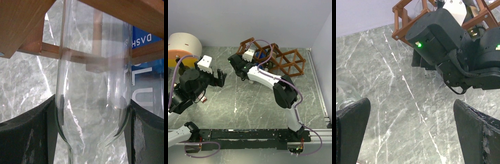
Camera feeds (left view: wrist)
which of the spot at pixel (109, 75) and the blue label at (154, 65) does the camera see from farther away The blue label at (154, 65).
I'm trying to figure out if the reddish-brown wooden wine rack at (143, 14) or the spot at pixel (79, 130) is closer to the camera. Which? The reddish-brown wooden wine rack at (143, 14).
Which object has the greater depth, the spot at pixel (45, 91) or the spot at pixel (73, 135)? The spot at pixel (45, 91).
please estimate depth for the spot at pixel (132, 133) 106 mm.
How far is it from the spot at pixel (126, 82) over to the reddish-brown wooden wine rack at (143, 14)? 56 mm.
The blue label at (154, 65) is how far from the spot at pixel (132, 133)? 87 mm.
